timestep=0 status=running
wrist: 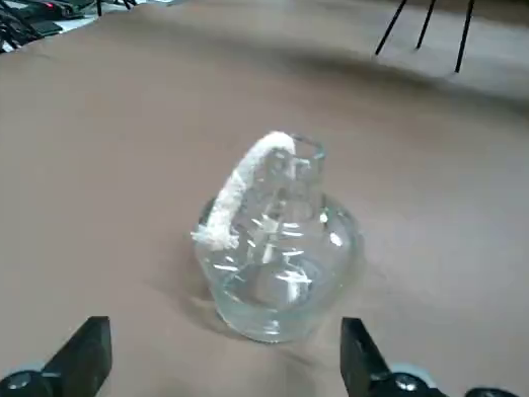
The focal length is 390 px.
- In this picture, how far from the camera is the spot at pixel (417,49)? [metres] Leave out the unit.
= 0.645
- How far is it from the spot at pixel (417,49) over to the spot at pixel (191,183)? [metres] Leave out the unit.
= 0.526
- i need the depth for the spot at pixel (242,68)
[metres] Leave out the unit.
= 0.477
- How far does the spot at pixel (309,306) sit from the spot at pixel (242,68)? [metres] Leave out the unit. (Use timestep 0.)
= 0.357
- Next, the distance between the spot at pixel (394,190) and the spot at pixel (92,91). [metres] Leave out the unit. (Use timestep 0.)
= 0.295
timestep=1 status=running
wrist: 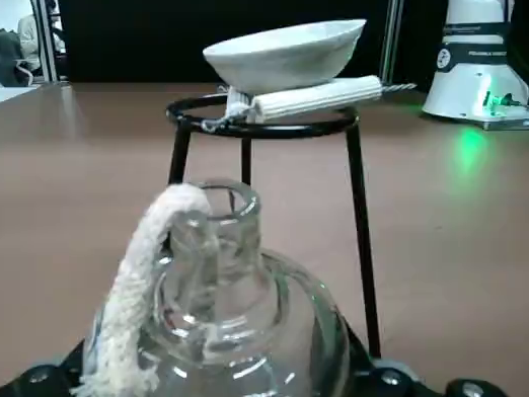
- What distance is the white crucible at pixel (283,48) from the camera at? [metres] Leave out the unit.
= 0.137
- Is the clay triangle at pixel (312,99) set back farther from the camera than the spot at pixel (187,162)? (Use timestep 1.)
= no
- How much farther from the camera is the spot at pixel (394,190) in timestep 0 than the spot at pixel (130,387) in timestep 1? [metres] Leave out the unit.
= 0.205
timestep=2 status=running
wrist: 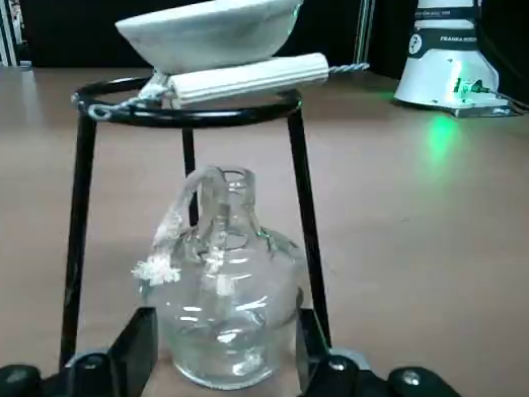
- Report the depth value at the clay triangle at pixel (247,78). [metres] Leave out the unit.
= 0.124
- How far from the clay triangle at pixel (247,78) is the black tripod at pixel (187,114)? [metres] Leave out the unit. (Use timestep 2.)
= 0.026
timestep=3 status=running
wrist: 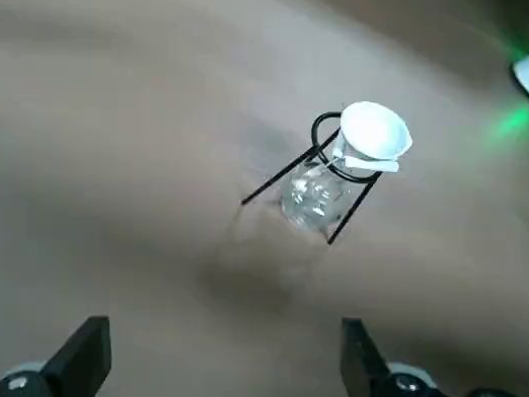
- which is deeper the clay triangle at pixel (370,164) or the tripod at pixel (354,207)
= tripod
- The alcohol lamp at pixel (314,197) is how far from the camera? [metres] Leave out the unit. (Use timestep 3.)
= 0.459
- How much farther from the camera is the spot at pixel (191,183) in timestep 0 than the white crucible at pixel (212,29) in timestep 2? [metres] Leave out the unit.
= 0.168
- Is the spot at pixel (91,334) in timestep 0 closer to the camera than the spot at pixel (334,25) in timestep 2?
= yes
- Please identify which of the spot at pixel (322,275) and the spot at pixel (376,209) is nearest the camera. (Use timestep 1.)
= spot at pixel (322,275)
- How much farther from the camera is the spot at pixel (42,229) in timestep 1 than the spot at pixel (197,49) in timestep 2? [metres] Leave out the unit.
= 0.207
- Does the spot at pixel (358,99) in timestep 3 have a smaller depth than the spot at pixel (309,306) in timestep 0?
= no
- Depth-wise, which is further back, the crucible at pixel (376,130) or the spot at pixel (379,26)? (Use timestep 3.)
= spot at pixel (379,26)
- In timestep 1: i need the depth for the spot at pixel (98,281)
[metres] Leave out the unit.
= 0.261
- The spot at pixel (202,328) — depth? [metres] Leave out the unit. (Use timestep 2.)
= 0.152
